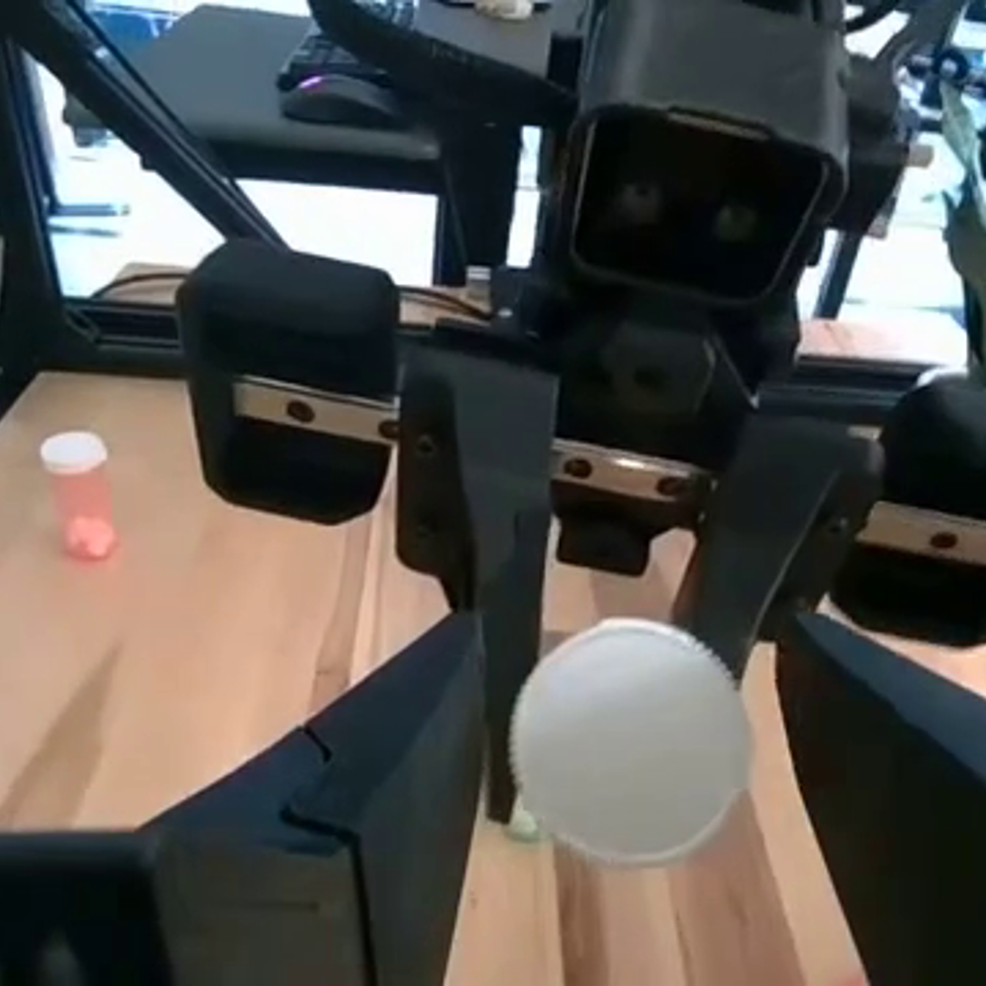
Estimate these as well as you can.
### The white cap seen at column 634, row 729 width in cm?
2.6cm

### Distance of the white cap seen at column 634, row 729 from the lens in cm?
9.7cm

